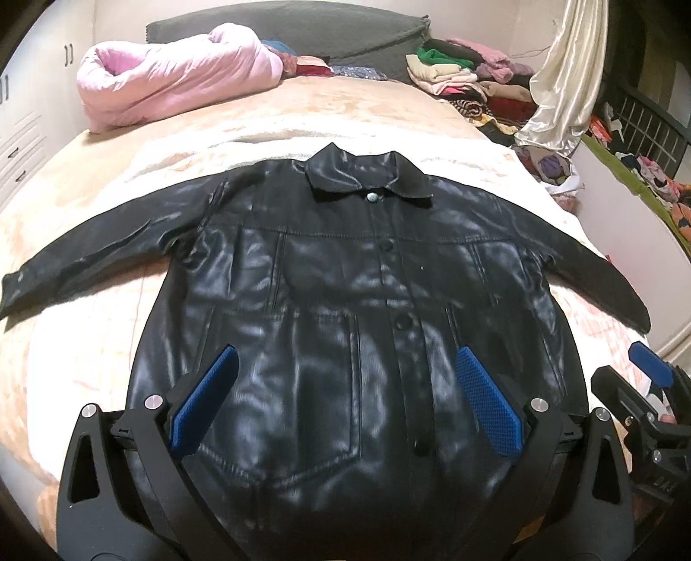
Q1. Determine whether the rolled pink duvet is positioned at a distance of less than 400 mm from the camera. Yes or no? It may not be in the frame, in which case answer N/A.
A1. no

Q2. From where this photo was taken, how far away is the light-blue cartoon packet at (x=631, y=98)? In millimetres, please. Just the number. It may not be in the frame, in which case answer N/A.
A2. N/A

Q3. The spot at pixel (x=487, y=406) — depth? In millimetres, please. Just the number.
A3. 75

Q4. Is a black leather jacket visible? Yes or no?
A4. yes

